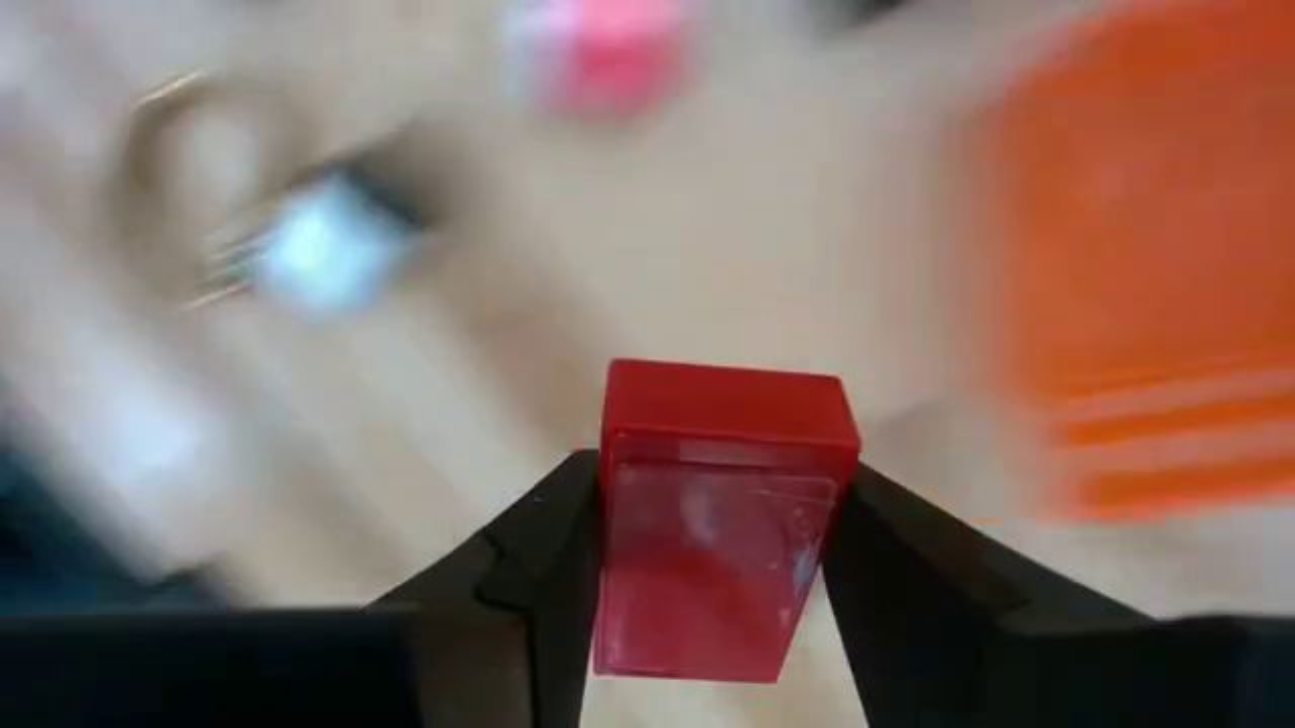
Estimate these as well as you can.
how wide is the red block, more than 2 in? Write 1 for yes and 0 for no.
0

